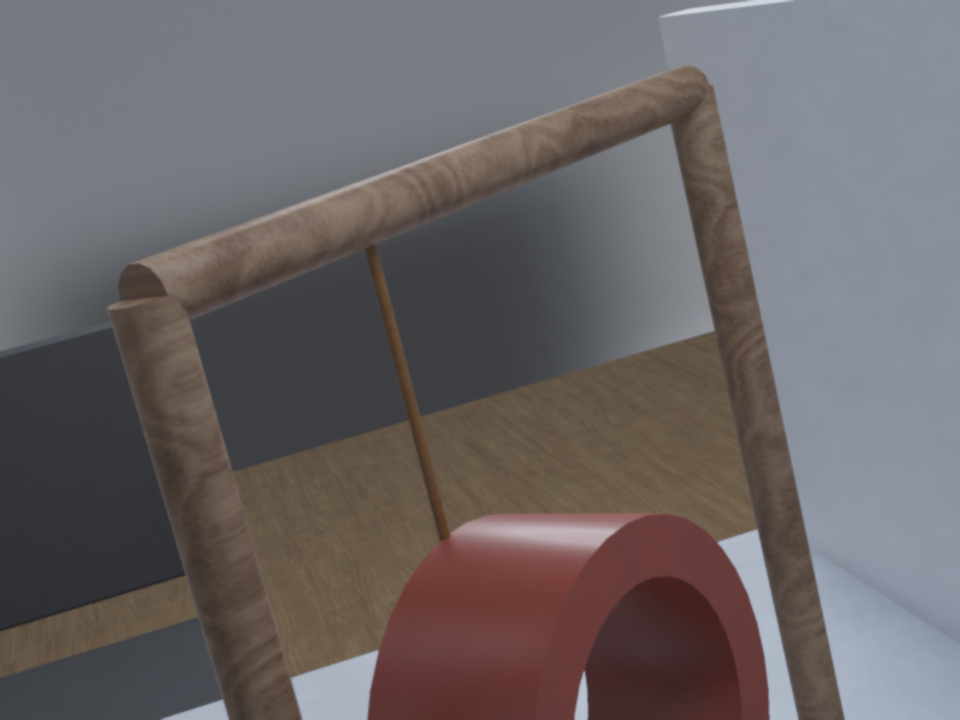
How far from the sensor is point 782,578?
1.765 ft

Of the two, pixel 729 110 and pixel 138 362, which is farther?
pixel 729 110

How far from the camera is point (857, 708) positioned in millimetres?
753

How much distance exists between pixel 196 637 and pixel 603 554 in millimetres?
1695

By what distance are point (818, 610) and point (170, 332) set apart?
28.4 cm

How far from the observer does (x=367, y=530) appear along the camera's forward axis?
382.8 centimetres

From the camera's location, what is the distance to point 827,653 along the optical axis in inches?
21.47

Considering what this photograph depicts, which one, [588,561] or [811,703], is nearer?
[588,561]

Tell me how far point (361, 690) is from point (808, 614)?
0.421 m

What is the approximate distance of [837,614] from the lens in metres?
0.858

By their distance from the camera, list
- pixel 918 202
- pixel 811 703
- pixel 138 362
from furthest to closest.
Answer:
pixel 918 202
pixel 811 703
pixel 138 362

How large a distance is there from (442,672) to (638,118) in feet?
0.591

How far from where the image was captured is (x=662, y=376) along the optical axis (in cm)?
455.1

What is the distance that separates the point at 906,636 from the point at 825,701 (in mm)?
284

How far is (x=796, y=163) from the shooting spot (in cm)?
81.9

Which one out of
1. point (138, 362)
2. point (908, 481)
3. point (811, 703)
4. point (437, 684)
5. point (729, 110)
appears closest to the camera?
point (138, 362)

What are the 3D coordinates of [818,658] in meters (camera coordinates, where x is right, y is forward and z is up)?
(0.111, 0.543, -0.098)

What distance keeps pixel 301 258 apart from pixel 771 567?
0.237 meters

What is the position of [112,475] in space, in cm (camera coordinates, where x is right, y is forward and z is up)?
(-44.7, 201.1, -14.1)

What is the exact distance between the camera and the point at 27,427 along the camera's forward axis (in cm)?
198.0

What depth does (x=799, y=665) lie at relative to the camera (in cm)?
54.5

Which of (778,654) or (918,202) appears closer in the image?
(918,202)

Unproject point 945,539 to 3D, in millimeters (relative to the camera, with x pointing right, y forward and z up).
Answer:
(218, 773, -84)
